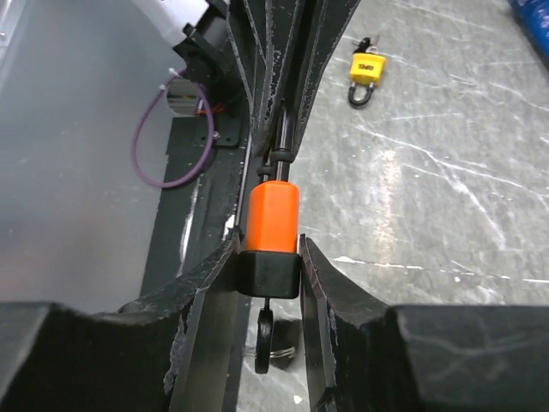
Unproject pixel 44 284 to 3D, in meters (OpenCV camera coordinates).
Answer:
(-0.345, 0.117, 0.487)

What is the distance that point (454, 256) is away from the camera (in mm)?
424

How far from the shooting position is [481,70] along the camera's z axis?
0.492 meters

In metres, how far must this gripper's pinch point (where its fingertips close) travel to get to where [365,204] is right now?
0.333

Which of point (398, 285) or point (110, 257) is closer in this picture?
point (398, 285)

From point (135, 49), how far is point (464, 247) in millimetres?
614

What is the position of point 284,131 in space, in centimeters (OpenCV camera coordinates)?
(0.2, -3.0, 13.8)

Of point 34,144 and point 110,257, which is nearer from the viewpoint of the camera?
point 110,257

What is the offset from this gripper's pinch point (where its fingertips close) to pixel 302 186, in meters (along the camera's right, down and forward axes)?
(0.036, -0.043, 0.330)

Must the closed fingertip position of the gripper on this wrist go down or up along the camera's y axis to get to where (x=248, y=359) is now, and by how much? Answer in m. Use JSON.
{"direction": "down", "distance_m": 0.176}

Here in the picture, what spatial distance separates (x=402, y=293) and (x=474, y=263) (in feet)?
0.318

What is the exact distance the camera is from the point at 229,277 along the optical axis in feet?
0.345

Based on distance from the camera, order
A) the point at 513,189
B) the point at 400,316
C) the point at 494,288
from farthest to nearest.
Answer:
the point at 513,189, the point at 494,288, the point at 400,316

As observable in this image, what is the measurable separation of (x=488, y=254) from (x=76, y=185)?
0.599 m

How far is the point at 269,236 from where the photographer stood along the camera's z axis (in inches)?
4.91

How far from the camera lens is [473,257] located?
42.1 centimetres

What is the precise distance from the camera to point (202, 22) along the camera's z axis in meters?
0.395

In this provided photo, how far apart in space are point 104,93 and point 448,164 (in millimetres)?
560

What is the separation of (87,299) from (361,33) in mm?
578

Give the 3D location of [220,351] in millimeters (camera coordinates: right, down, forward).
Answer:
(-17, 41, 93)

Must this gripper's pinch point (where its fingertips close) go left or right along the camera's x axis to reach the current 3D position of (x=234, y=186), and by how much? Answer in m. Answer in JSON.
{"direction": "left", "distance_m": 0.062}

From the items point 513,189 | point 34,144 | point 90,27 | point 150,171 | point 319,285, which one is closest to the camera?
point 319,285

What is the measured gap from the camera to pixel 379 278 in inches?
16.88

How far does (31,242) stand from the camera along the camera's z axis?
51.0 centimetres

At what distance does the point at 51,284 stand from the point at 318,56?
0.524 m

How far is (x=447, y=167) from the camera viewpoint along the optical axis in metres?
0.458

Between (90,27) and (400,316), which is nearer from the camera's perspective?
(400,316)
